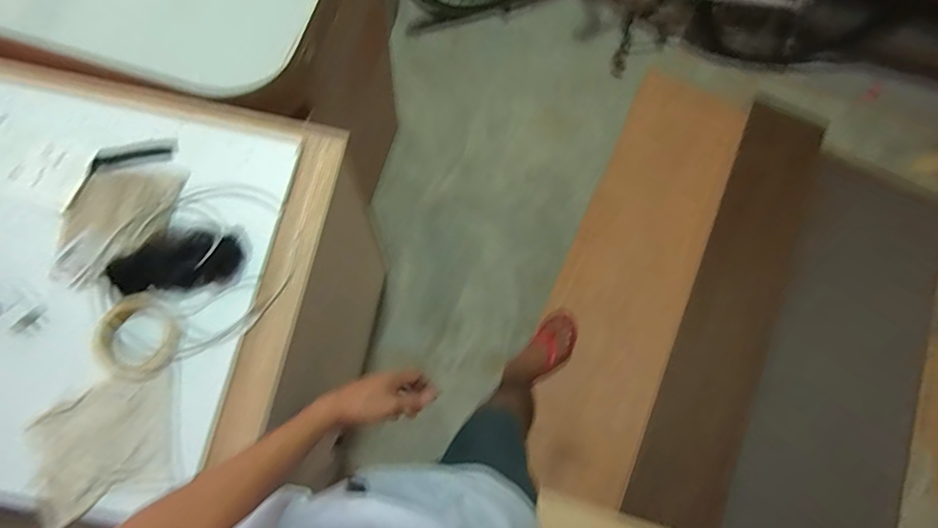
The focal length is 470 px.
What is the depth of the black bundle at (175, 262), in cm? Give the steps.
Opposite edges: (106, 267), (245, 256)
Actual size ≈ 19.0 cm
Size in pixels = √((245 − 106)² + (267 − 256)²) = 139 px
Distance = focal length × actual size ÷ size in pixels = 470 × 19.0 ÷ 139 = 64.2 cm
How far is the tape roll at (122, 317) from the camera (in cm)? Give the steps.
Opposite edges: (105, 371), (166, 309)
Actual size ≈ 11.2 cm
Size in pixels = √((166 − 105)² + (371 − 309)²) = 87 px
Distance = focal length × actual size ÷ size in pixels = 470 × 11.2 ÷ 87 = 60.5 cm
